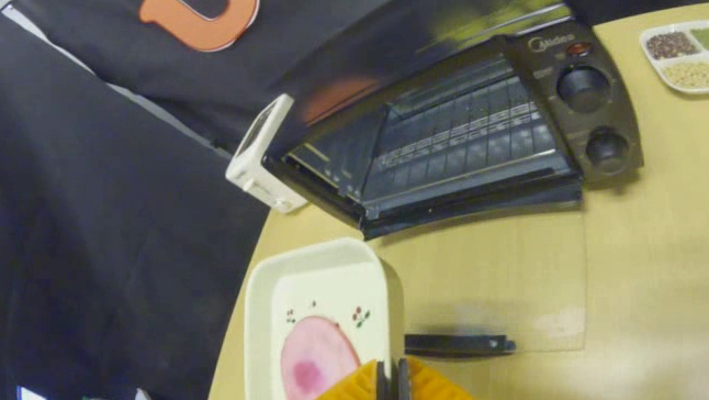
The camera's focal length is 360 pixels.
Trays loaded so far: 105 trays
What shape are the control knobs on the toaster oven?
Round
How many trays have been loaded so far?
105 trays
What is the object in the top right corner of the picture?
It is a white divided dish holding what look like small grains or beans.
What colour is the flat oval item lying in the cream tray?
Pink
Tell me how far into the scene the white dish at (312, 282) sits, measured from the camera.
8.3 inches.
